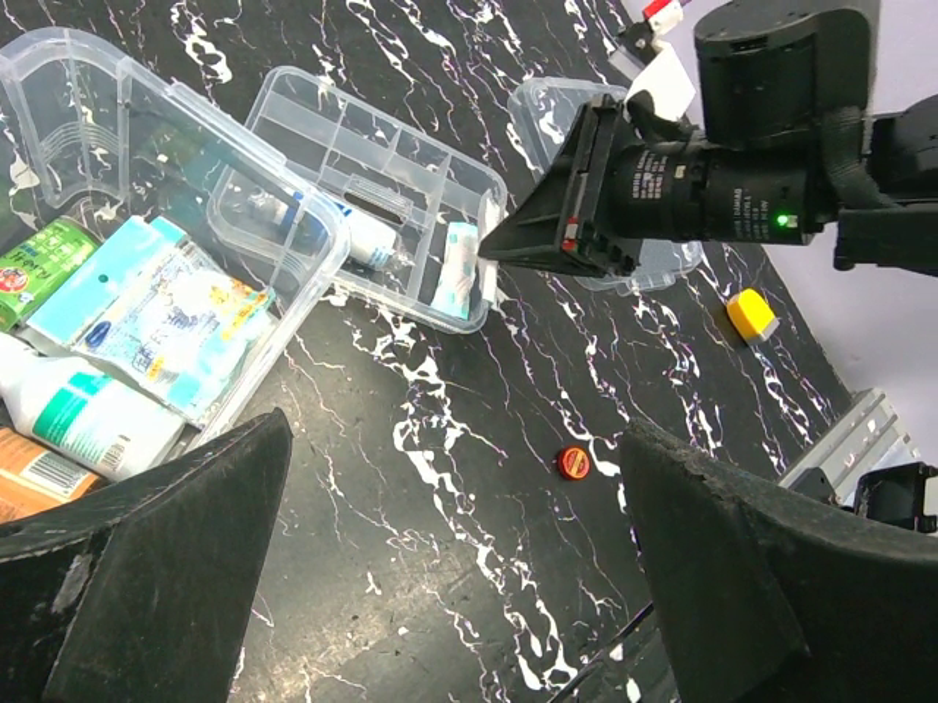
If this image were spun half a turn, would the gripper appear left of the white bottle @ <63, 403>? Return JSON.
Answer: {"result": "yes"}
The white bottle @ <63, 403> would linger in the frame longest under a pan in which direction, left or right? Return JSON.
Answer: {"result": "left"}
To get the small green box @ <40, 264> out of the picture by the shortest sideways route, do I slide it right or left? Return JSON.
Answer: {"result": "left"}
